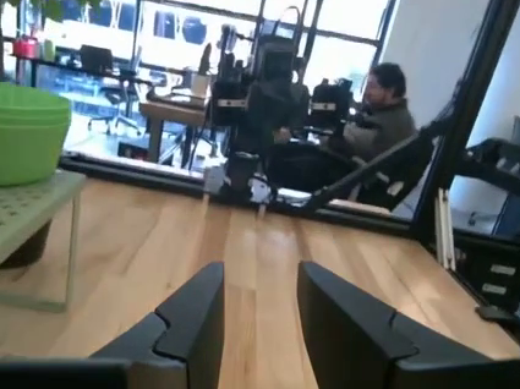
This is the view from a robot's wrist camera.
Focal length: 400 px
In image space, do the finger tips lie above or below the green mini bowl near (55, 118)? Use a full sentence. The finger tips appear below the green mini bowl near (55, 118) in the photo.
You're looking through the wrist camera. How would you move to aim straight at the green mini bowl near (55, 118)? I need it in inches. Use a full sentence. The gripper is lined up with the green mini bowl near (55, 118) once it moves 5.2 inches to the left and 0.9 inches up.
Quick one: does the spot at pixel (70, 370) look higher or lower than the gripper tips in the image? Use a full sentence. The spot at pixel (70, 370) is lower in the image.
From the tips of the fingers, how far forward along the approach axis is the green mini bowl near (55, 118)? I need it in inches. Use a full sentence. Depth-wise, along the approach, the green mini bowl near (55, 118) lies in front of the fingers by 7.5 inches.
